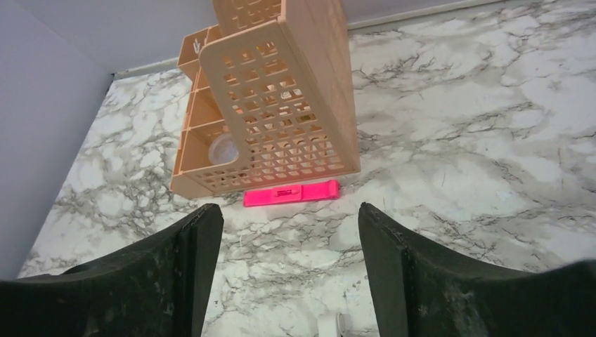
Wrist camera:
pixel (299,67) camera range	26.6 cm.
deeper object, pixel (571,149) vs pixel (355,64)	Pixel (355,64).
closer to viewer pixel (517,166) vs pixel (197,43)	Pixel (517,166).
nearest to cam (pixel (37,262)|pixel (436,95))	Pixel (436,95).
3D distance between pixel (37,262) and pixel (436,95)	83.7 cm.
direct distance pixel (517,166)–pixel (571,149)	6.0 cm.
